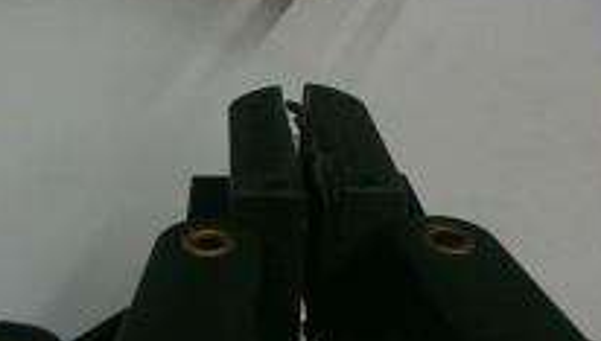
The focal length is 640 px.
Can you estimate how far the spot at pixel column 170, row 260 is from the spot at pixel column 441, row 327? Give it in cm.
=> Estimated: 2.9 cm.
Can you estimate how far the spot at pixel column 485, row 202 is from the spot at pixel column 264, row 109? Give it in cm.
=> Estimated: 13.7 cm.
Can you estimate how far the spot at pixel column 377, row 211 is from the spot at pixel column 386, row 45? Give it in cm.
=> Estimated: 17.6 cm.
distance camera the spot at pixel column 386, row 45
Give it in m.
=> That's 0.247 m.
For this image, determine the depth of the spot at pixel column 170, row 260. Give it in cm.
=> 7.0 cm.
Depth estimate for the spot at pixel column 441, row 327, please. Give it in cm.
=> Estimated at 6.6 cm.
